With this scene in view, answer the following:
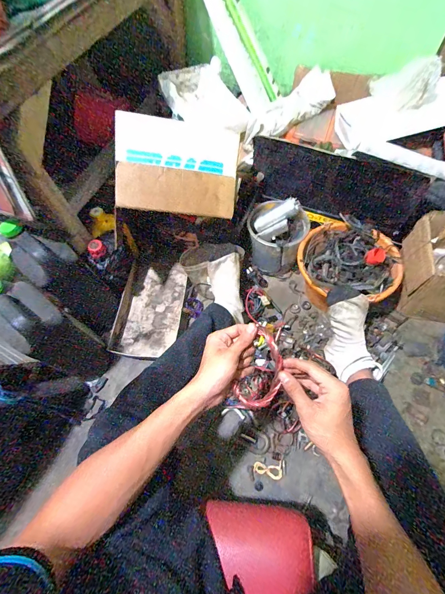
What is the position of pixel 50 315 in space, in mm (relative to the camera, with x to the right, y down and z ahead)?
(-411, 44, 680)

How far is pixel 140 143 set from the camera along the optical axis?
0.604 meters

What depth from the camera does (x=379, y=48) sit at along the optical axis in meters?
0.761

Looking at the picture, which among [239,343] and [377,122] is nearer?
[239,343]

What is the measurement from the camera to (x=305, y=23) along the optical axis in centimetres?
78.4

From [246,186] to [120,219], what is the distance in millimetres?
370

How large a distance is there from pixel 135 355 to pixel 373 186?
780mm

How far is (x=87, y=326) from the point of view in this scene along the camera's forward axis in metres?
0.765

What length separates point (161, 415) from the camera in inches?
15.09

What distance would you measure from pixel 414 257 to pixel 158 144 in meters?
0.688

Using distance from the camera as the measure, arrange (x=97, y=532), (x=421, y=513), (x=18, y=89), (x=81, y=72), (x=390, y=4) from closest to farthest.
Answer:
(x=97, y=532), (x=421, y=513), (x=18, y=89), (x=81, y=72), (x=390, y=4)

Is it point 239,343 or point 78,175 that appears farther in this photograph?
point 78,175

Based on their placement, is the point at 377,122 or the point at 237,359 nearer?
the point at 237,359

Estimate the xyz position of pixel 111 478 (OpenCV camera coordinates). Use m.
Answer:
(-0.137, 0.223, 0.349)

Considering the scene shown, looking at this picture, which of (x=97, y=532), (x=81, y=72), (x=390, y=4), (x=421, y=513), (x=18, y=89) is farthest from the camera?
(x=390, y=4)

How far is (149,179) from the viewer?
62.4cm

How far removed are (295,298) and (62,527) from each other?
2.448 ft

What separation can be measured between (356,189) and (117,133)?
585 millimetres

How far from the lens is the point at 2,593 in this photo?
0.291 meters

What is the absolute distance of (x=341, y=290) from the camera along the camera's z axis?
0.698 meters

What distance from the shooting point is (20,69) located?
1.590 feet

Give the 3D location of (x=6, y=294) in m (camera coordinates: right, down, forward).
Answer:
(-0.453, -0.006, 0.597)

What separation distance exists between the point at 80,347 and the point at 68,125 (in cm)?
53.1
